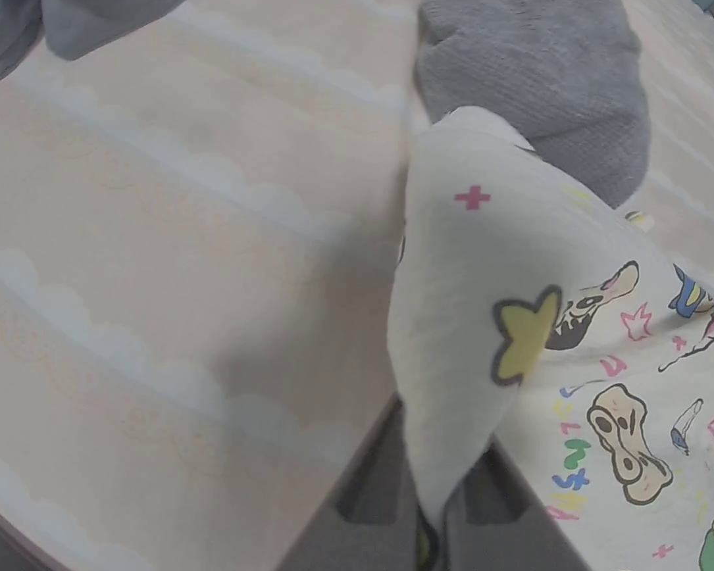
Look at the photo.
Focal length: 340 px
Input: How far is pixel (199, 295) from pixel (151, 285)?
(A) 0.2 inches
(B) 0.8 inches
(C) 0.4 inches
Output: B
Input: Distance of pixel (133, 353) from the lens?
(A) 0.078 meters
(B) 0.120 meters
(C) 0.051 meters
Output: B
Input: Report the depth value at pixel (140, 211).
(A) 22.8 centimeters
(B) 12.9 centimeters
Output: B
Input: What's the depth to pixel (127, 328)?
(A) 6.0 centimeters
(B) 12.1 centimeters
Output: B
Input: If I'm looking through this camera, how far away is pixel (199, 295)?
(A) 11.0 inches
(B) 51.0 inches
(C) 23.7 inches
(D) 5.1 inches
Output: D
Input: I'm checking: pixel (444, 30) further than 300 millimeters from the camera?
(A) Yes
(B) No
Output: B
